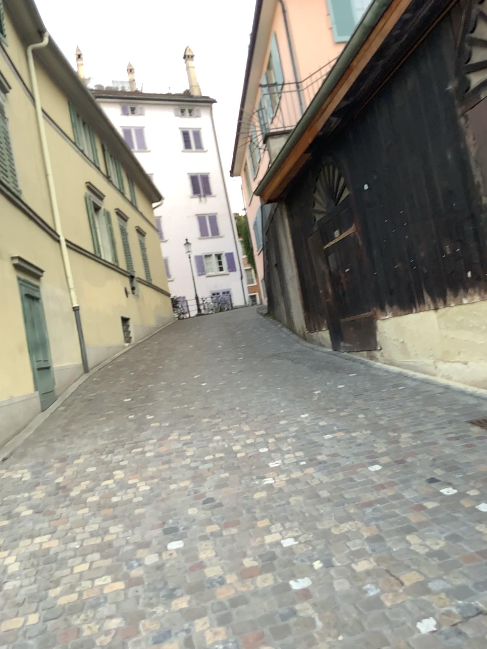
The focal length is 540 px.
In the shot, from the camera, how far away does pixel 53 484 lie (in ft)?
14.9

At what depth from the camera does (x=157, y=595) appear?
8.68 ft

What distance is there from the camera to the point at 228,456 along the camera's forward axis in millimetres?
4582

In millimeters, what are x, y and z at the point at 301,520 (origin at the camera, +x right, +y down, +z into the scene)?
(344, 1183, 3238)

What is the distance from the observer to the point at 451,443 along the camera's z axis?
161 inches

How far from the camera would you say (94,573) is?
9.70 ft

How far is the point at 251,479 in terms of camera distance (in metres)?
4.00

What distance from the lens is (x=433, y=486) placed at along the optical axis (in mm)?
3391

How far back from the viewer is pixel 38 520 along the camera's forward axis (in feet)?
12.5

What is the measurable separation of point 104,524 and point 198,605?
1.27 meters

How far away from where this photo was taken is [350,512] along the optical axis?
3.24 meters

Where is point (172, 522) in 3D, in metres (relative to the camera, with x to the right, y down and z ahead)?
(-0.46, 1.28, 3.45)

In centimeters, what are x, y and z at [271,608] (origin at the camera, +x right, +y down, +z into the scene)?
(12, 128, 242)

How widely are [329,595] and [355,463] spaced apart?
5.35 feet
